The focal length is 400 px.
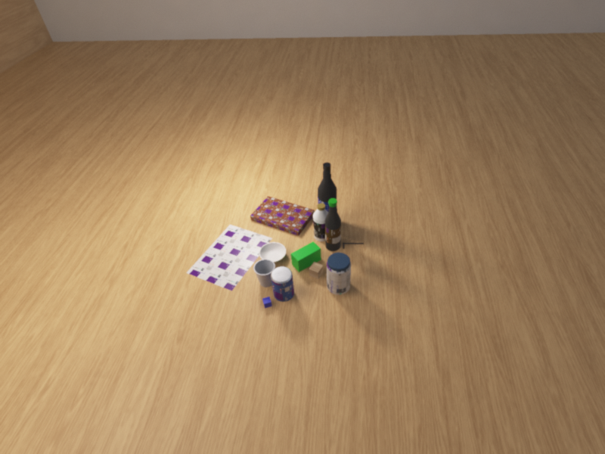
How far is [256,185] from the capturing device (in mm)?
1906

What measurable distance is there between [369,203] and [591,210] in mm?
914

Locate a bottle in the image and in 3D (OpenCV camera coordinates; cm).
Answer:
(333, 227), at (11.4, 0.1, 147.7)

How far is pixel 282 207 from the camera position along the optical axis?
5.684 ft

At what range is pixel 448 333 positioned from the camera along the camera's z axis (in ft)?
4.182

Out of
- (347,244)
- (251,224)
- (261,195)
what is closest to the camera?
(347,244)

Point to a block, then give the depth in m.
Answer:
(305,256), 1.464 m

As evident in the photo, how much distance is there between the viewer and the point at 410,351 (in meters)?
1.236

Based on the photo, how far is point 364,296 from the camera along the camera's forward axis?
139.8 centimetres

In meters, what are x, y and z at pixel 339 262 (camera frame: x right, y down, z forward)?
(0.126, 0.118, 1.335)

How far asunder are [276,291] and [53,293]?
848 millimetres

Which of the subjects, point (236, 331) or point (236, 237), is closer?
point (236, 331)

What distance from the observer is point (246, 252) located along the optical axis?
158.6 centimetres

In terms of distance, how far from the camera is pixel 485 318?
1.306 meters

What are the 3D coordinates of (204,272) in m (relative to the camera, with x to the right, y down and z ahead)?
(-0.374, 0.175, 1.518)

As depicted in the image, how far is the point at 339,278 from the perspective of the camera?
134.0 cm

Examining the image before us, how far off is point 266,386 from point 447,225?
963 mm

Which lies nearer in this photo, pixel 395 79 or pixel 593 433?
pixel 593 433

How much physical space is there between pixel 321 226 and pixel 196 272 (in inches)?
20.10

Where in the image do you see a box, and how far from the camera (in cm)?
(283,216), 169.2 cm
